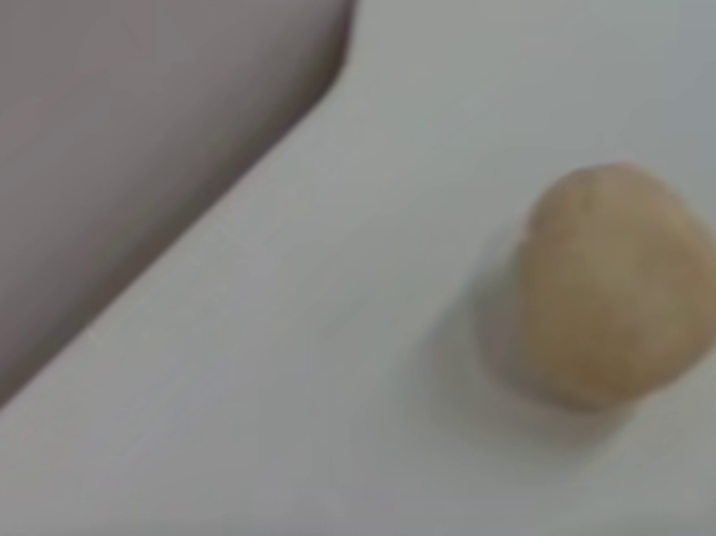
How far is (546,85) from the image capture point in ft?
1.416

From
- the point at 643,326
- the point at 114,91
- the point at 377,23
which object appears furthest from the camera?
the point at 377,23

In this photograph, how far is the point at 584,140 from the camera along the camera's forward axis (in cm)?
41.8

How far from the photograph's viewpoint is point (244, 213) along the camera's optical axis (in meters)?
0.411

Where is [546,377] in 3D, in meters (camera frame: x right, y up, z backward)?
(0.049, -0.029, -0.353)

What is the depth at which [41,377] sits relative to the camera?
1.260ft

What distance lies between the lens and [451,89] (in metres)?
0.433

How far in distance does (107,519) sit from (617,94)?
0.669 ft

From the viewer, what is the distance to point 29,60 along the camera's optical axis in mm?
352

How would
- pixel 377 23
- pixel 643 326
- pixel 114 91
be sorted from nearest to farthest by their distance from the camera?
pixel 643 326 → pixel 114 91 → pixel 377 23

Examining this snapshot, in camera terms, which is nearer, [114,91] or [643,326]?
[643,326]

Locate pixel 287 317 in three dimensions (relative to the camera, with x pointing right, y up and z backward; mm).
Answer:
(-21, -14, -390)

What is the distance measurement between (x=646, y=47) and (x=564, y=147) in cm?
4.9

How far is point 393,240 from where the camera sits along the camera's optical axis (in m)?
0.403

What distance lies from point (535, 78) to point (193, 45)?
4.30 inches

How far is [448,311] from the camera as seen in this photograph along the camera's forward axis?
388 millimetres

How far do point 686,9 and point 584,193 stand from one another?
0.130 metres

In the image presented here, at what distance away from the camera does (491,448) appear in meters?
0.364

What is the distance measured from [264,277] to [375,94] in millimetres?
76

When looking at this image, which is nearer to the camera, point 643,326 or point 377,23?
point 643,326

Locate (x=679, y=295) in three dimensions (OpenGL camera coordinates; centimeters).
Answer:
(8.0, -0.7, -33.6)

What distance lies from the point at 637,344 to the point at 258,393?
0.353ft

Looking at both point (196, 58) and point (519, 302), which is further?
point (196, 58)
